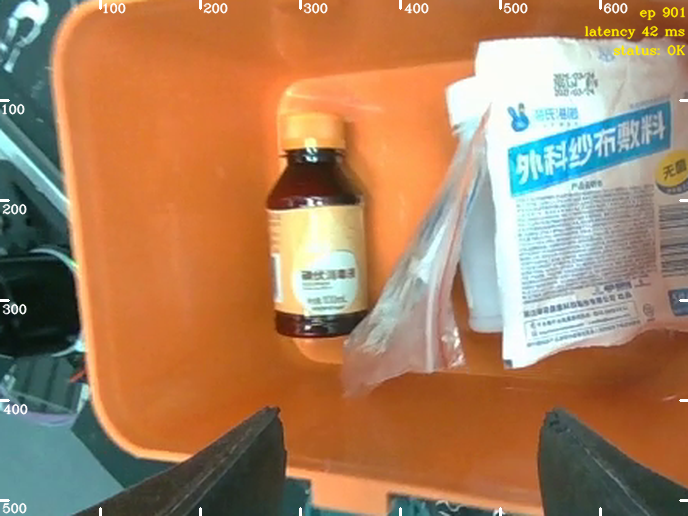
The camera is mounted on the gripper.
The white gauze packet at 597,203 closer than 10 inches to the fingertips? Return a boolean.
True
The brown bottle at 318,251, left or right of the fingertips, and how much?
1.6 inches to the left.
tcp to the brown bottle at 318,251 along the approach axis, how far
Around 5.3 inches.
